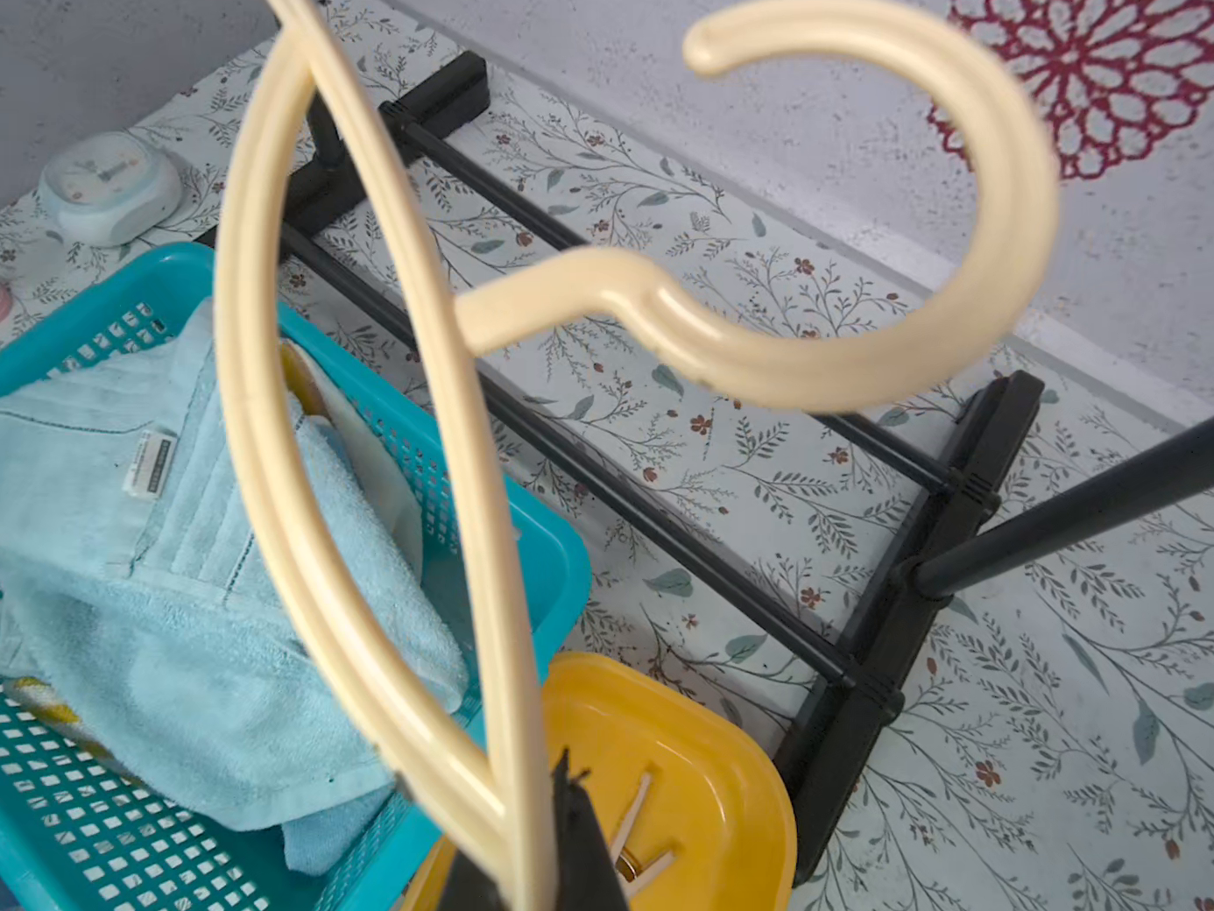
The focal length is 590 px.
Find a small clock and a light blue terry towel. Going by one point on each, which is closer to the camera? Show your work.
Small clock: at (112, 189), depth ≈ 51.2 cm
Light blue terry towel: at (141, 617), depth ≈ 30.3 cm
Depths: 30.3 < 51.2
Closer to the camera: light blue terry towel
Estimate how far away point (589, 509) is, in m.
0.435
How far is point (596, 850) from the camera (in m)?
0.078
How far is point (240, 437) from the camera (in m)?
0.083
